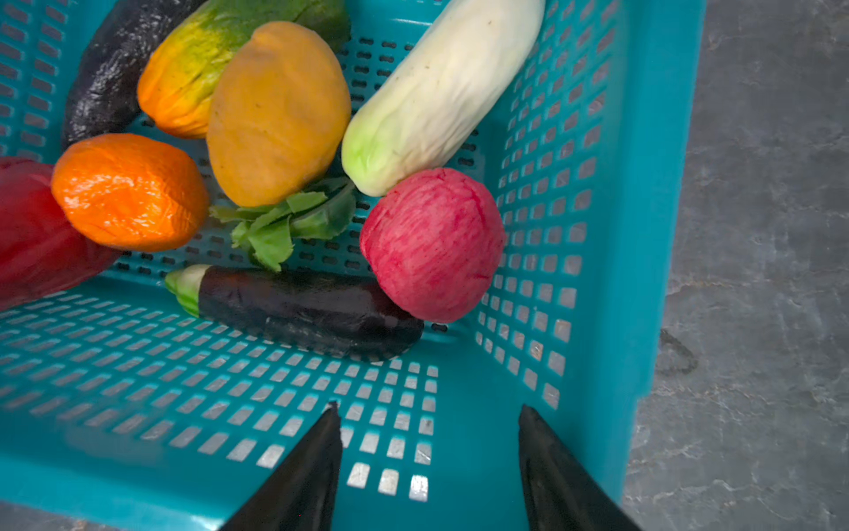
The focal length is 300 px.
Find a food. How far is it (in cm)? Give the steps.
Position in the image: (131, 196)
Edge pixels: (117, 247), (143, 137)
Size in the image = √((143 − 117)² + (247 − 137)²) = 113 px
Physical size ≈ 5.4 cm
Depth = focal length × physical size / size in the image = 300 × 5.4 / 113 = 14.3 cm
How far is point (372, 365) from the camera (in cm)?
15.3
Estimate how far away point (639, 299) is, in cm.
8.2
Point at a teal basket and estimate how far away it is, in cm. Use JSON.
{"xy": [154, 408], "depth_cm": 11.0}
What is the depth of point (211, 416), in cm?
11.1
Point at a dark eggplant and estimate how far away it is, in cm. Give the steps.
Position in the image: (331, 314)
Edge pixels: (175, 294), (423, 326)
Size in the image = √((423 − 175)² + (326 − 294)²) = 250 px
Physical size ≈ 13.3 cm
Depth = focal length × physical size / size in the image = 300 × 13.3 / 250 = 16.0 cm
